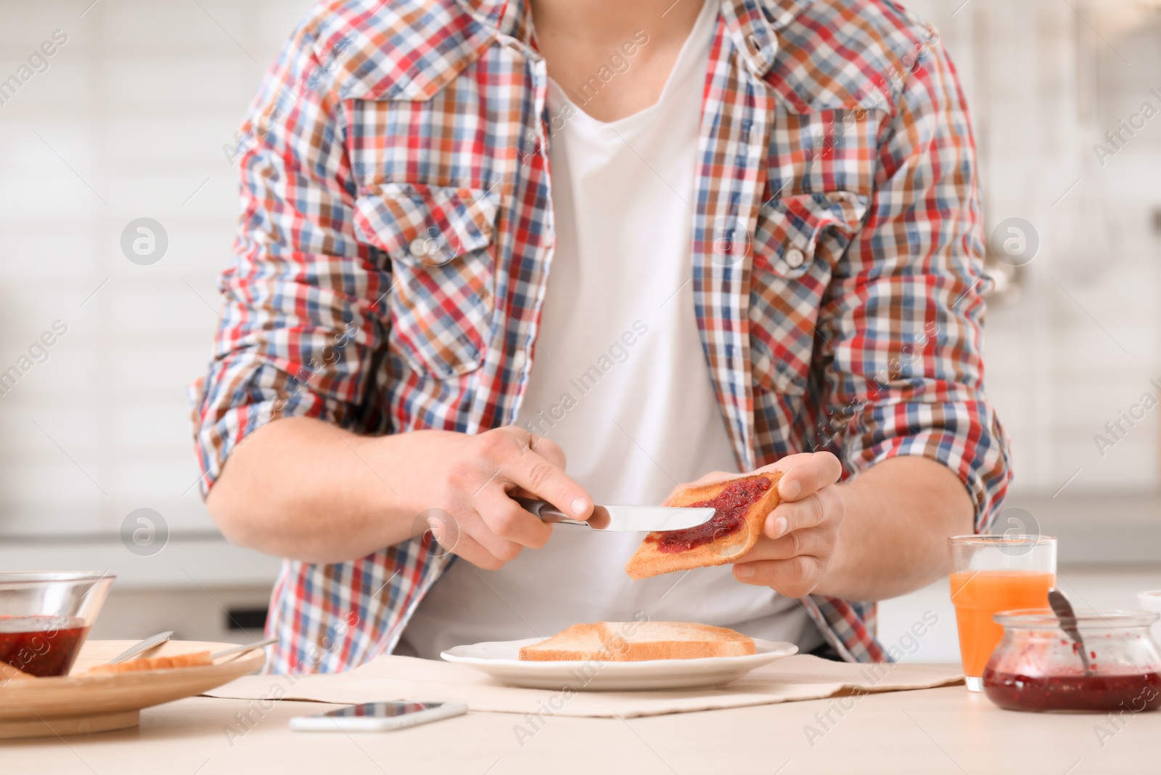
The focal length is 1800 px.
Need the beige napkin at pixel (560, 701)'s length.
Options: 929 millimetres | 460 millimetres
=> 460 millimetres
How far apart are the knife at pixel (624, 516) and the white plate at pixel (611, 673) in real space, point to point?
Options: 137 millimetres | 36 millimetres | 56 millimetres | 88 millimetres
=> 137 millimetres
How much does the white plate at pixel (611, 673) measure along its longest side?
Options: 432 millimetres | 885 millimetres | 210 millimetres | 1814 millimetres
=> 210 millimetres
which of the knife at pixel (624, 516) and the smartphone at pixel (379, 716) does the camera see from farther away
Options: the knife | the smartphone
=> the knife
